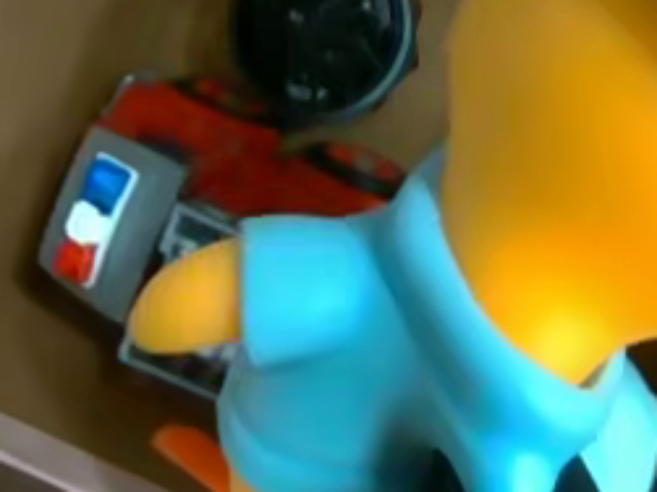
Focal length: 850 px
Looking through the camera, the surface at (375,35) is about 23.2 cm away.
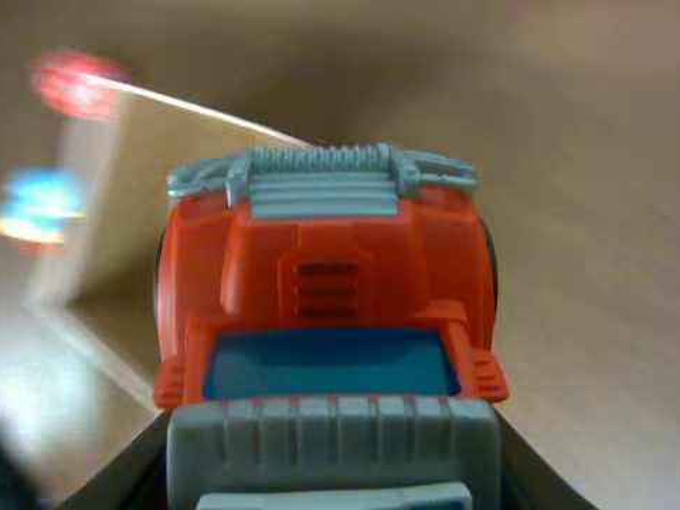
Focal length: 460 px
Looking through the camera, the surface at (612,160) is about 26.5 cm away.
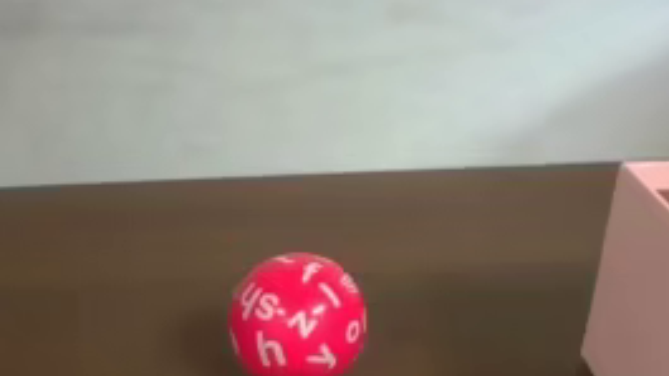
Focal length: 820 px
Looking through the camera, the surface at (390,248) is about 53.7 cm away.
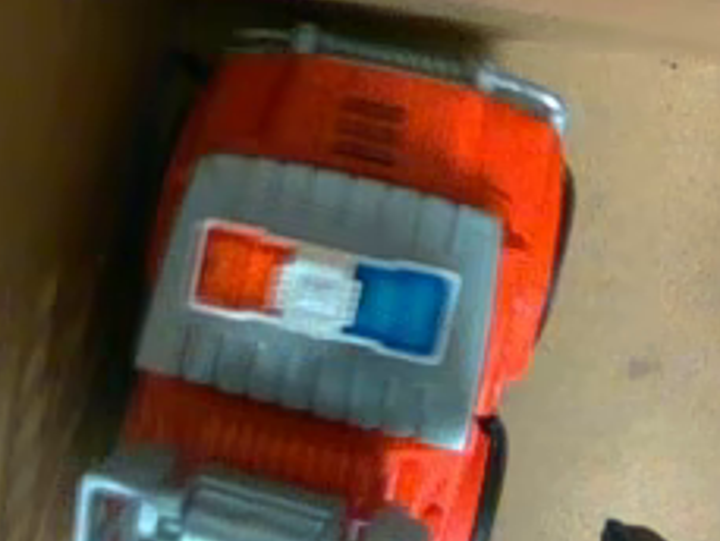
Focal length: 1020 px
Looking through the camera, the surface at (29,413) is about 14.0 cm away.
